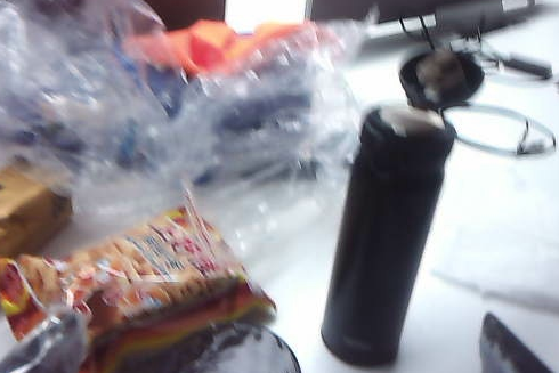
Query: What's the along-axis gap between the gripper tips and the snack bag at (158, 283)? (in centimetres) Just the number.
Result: 20.2
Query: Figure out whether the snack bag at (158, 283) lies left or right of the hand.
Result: left
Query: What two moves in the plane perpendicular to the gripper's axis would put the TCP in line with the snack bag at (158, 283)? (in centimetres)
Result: 11.2 left, then 19.7 down
